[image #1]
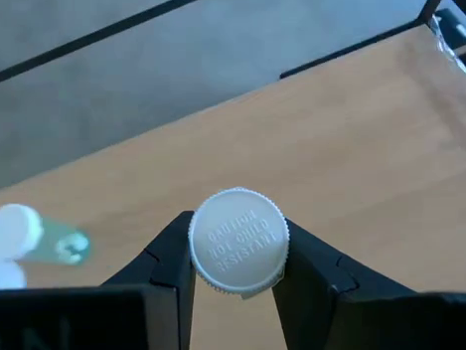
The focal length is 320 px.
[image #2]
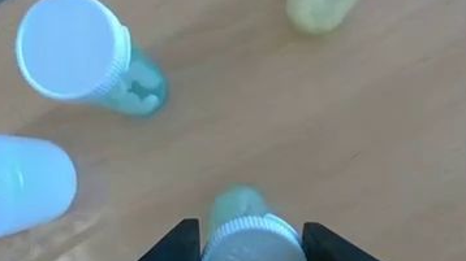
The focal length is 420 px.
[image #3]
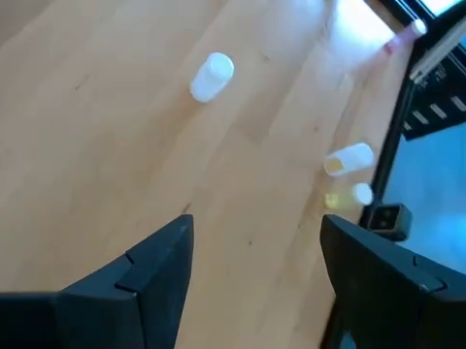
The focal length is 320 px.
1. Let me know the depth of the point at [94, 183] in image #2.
The point at [94, 183] in image #2 sits about 161 mm away.
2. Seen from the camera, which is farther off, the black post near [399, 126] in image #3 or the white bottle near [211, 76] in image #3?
The black post, by depth.
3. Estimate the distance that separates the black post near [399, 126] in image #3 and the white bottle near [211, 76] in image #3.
About 378 mm apart.
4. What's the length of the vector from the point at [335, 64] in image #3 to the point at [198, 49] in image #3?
I'd say 238 mm.
